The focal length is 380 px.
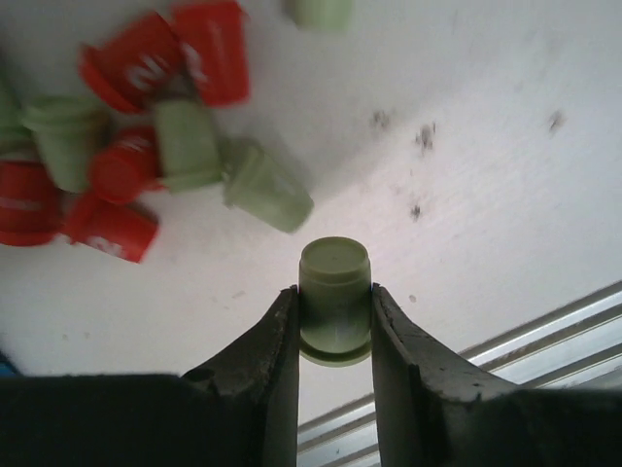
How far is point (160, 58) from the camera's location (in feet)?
0.573

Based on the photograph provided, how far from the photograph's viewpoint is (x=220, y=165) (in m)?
0.198

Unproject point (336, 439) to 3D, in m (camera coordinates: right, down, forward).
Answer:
(0.020, 0.160, 0.297)

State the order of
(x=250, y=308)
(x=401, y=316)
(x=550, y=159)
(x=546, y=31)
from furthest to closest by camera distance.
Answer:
(x=250, y=308) > (x=550, y=159) > (x=546, y=31) > (x=401, y=316)

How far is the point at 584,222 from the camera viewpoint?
0.215m

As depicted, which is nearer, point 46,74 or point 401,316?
point 401,316

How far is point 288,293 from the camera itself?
134 millimetres

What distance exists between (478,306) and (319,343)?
0.147 meters

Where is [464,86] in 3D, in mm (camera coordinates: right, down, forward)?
(77, -76, 192)

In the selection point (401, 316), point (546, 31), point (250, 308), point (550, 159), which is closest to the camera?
point (401, 316)

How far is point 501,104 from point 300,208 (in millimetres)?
117

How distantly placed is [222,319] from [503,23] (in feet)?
0.770

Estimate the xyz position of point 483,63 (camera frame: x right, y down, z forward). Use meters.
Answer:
(0.085, -0.085, 0.187)

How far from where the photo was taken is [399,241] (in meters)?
0.228

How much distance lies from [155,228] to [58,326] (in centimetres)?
12.5

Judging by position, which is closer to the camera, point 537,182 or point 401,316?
point 401,316

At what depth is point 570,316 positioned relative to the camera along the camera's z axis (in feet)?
0.786

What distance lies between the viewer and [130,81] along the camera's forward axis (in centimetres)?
17.5

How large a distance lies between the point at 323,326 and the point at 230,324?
0.468 ft

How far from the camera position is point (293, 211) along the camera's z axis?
0.654 feet

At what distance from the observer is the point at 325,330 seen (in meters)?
0.135

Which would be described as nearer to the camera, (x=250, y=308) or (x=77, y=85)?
(x=77, y=85)

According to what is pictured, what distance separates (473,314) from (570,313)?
60 millimetres
